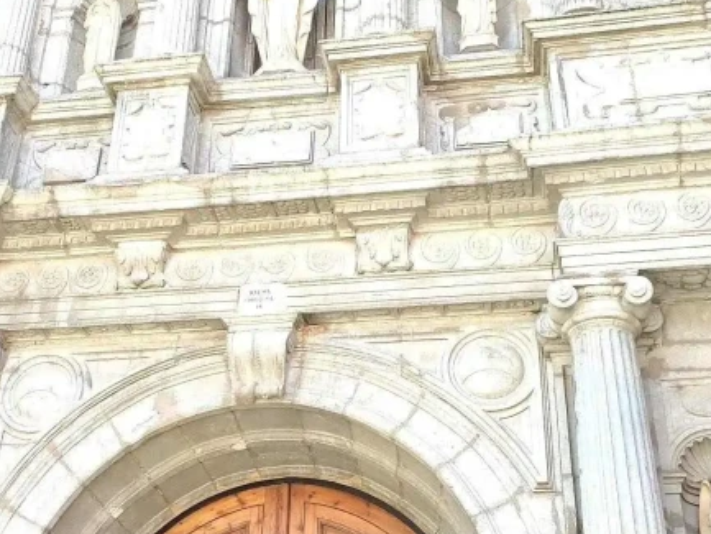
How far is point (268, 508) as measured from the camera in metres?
6.66

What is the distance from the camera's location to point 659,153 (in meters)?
5.83

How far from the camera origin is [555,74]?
6522 millimetres

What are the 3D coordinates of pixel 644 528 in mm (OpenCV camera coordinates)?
(1304, 1181, 5069)

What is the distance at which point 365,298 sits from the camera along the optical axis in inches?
243

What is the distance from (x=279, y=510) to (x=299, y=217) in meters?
1.78

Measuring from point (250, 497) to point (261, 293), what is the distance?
1340 mm

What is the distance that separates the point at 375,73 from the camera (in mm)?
6810

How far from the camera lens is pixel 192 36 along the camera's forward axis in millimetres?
7417

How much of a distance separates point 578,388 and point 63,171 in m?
3.56

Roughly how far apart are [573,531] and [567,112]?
234 centimetres

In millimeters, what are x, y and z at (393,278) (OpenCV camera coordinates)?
(210, 64, 6194)

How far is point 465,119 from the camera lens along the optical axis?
22.2 feet

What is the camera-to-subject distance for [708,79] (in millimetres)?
6271

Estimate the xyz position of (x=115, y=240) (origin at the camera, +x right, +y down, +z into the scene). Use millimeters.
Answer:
(-1430, -157, 6507)

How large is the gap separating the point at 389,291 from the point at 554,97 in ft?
4.92

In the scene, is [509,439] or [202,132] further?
[202,132]

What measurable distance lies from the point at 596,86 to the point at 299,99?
1833 millimetres

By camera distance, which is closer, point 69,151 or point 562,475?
point 562,475

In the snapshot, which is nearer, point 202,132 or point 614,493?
point 614,493

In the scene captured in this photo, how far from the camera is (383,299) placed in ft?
20.1
